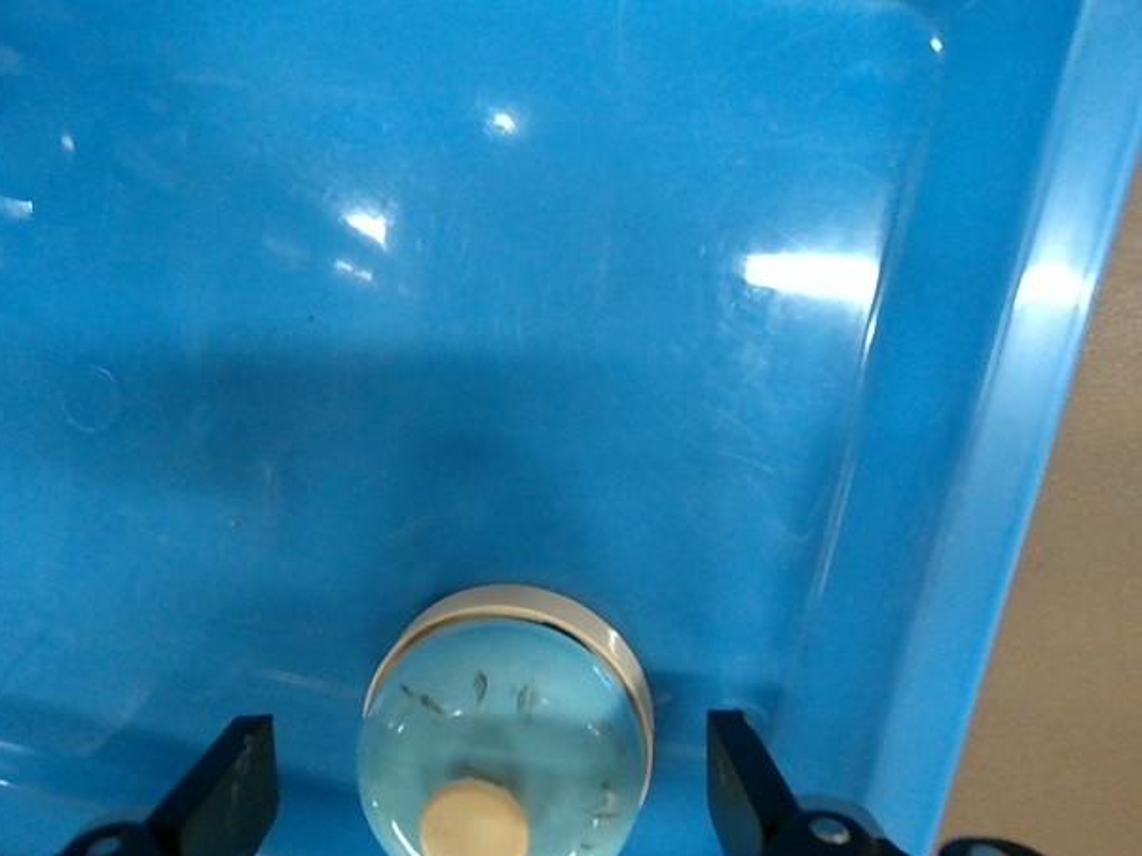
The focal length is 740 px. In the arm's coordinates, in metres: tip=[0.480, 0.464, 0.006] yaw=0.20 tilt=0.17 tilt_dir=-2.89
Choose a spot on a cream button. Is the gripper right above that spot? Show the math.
Cream button: pixel (473, 824)
Going straight down, the gripper lands at: (490, 725)
Offset right in the picture ~ 0.005 m (measured in the arm's xy plane; from this camera angle, the point appears left of the landing spot)
Offset up in the picture ~ -0.001 m
Picture right, in the arm's axes = (cos(yaw), sin(yaw)) = (cos(0.20), sin(0.20)) = (0.980, 0.199)
Picture up, in the arm's axes = (-sin(yaw), cos(yaw)) = (-0.199, 0.980)
Move = offset right * picture right + offset up * picture up = 0.005 * (0.980, 0.199) + (-0.001) * (-0.199, 0.980) = (0.005, 0.000) m
Goal = tip + move = (0.480, 0.464) + (0.005, 0.000) = (0.485, 0.464) m
Distance to move = sqrt(0.005**2 + 0.000**2) = 0.005 m
Lined up (within 0.02 m)? 0.005 < 0.02, so yes
